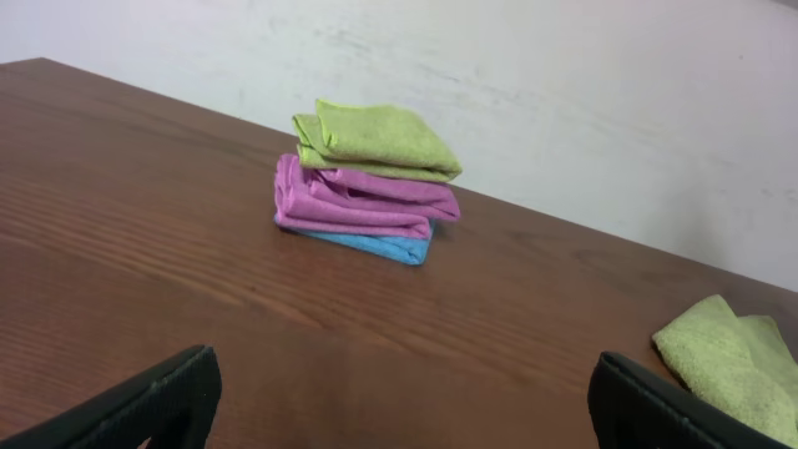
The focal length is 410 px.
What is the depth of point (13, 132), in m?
0.404
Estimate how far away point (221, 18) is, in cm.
56.1
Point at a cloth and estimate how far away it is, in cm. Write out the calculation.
Location: (375, 139)
Opposite edges: (297, 133), (447, 146)
Size in pixels = √((447 − 297)² + (146 − 133)²) = 151 px
Real size ≈ 15.2 cm
Depth = focal length × real size ÷ size in pixels = 410 × 15.2 ÷ 151 = 41.3 cm
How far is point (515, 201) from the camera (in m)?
0.658
